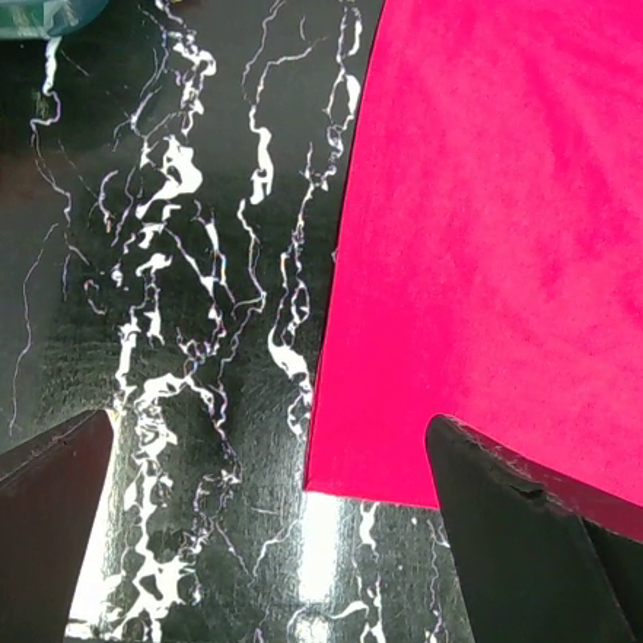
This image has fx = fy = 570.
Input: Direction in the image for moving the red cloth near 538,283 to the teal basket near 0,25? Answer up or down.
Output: Up.
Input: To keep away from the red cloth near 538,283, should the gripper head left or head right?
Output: Left.
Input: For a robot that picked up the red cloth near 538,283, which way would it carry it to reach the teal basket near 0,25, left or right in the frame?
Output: Left.
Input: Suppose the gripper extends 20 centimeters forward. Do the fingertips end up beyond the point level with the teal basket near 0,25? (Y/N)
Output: N.
